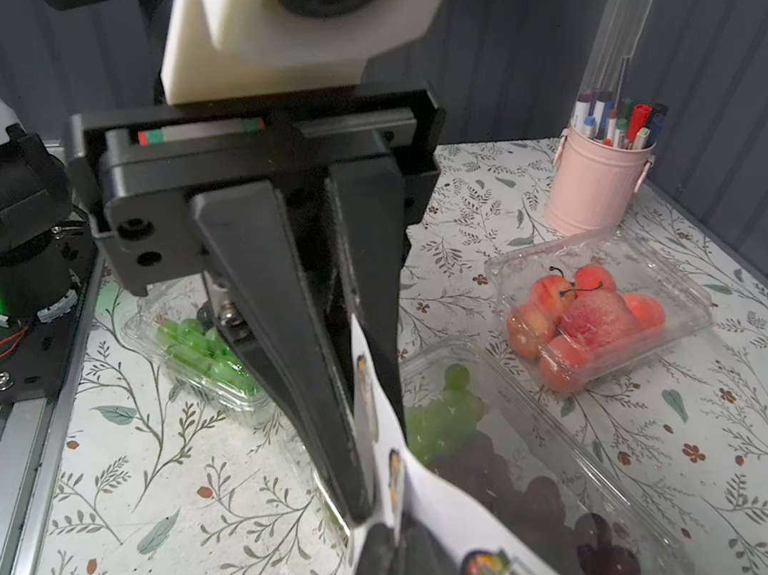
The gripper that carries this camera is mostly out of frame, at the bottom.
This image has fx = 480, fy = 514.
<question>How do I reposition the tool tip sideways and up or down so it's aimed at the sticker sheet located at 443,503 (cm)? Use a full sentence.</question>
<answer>To face the sticker sheet located at 443,503 head-on, the hand should translate 0.7 centimetres to the right and 1.1 centimetres up.</answer>
